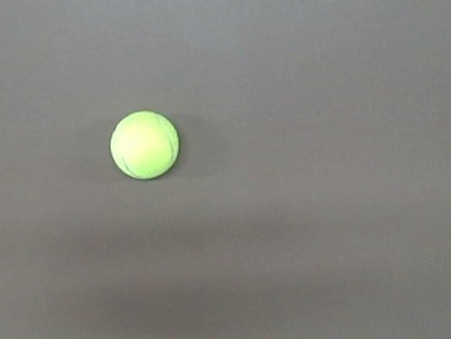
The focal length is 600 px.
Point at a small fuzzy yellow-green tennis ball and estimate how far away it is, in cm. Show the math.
Pixel: (145, 139)
Edges: (144, 111), (144, 179)
Size in pixels = 179 - 111 = 68 px
Real size ≈ 6.7 cm
Distance = focal length · real size / size in pixels = 600 · 6.7 / 68 = 59.1 cm
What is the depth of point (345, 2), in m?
0.586
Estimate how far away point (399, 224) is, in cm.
61.7
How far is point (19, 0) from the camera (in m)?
0.604
